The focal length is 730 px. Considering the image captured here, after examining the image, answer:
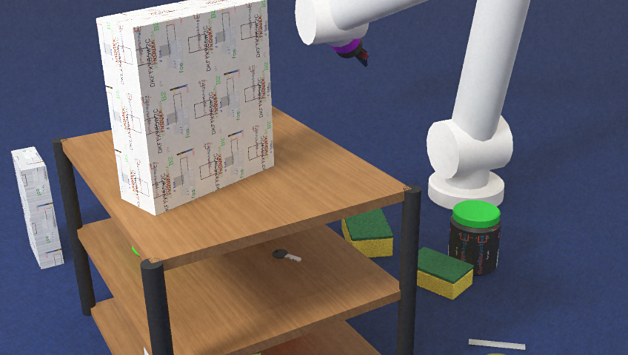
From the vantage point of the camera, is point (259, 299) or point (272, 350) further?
point (272, 350)

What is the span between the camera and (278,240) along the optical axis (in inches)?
38.62

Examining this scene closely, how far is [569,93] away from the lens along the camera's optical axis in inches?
78.05

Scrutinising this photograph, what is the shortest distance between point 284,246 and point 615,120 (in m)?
1.16

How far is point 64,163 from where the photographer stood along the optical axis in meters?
0.98

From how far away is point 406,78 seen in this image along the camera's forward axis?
2.13 m

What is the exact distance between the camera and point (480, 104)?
127.5cm

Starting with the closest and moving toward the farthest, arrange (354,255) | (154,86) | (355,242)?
(154,86), (354,255), (355,242)

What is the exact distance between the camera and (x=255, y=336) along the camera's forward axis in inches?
31.14

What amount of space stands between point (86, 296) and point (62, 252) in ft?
0.70

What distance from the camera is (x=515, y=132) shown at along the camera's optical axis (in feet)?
5.67

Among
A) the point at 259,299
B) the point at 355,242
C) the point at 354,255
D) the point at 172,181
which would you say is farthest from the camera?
the point at 355,242

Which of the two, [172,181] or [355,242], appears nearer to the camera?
[172,181]

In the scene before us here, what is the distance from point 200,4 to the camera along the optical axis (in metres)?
0.77

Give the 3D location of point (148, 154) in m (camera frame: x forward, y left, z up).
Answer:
(0.737, 0.167, 0.023)

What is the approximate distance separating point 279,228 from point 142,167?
0.15 m

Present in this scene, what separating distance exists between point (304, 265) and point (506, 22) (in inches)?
21.72

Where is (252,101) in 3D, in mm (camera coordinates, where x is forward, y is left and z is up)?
(823, 70, 86)

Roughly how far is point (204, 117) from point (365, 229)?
0.51 metres

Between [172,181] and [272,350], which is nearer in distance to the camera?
[172,181]

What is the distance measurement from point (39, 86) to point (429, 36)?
1.32 m

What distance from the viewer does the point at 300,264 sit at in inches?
36.41

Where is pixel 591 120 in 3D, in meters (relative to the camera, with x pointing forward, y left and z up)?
(1.787, -0.678, 0.139)
